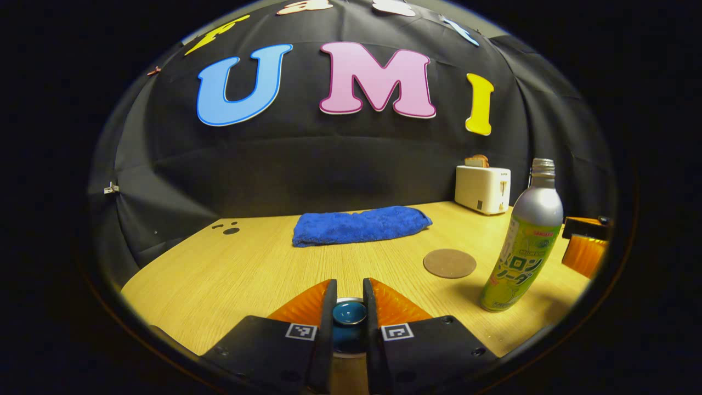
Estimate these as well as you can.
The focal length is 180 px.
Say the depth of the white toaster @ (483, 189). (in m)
Estimated at 0.461 m.
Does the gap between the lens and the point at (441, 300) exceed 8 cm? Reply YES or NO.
YES
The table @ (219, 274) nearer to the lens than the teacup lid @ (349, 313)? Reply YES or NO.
NO
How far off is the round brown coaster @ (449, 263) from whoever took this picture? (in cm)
I'd estimate 25.3 cm.
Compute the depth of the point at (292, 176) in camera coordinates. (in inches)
Roughly 20.2 in from the viewpoint.
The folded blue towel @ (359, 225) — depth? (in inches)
Estimated at 17.1 in.
